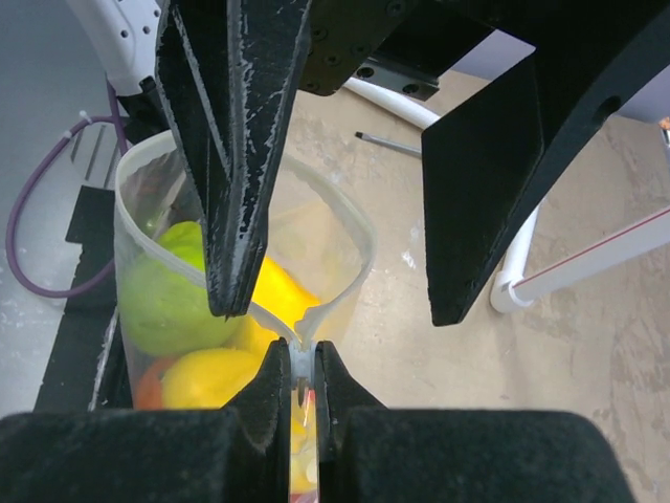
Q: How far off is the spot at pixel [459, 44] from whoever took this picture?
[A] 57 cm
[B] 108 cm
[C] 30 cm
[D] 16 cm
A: [D] 16 cm
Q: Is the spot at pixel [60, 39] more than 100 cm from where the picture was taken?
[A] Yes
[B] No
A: [B] No
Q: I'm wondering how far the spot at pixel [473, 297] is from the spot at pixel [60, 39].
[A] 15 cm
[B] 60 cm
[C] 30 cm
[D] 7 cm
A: [B] 60 cm
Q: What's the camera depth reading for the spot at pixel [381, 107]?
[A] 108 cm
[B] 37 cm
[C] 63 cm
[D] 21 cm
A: [C] 63 cm
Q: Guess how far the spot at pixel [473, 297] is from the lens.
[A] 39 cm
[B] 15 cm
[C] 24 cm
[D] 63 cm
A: [B] 15 cm
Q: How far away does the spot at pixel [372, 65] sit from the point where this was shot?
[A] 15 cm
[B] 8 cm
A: [A] 15 cm
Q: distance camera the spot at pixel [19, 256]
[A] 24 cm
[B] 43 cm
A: [B] 43 cm
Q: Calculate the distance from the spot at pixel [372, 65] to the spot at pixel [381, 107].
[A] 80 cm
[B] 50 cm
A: [B] 50 cm
